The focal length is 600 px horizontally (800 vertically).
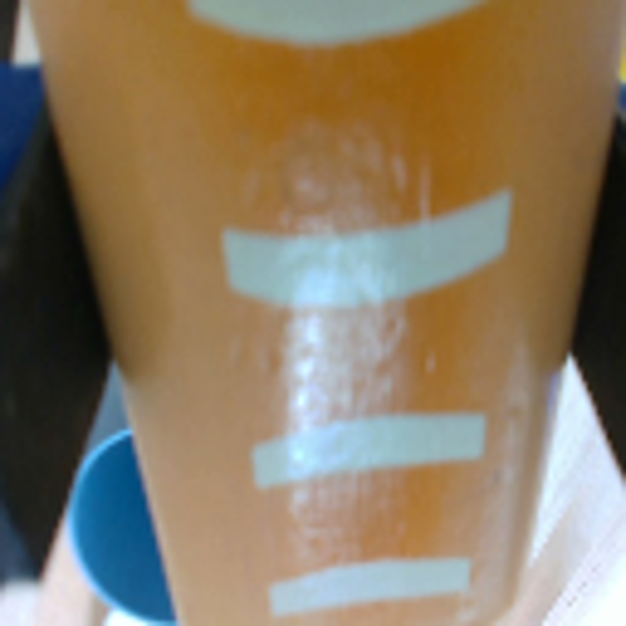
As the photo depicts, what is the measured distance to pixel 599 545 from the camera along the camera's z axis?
377 millimetres
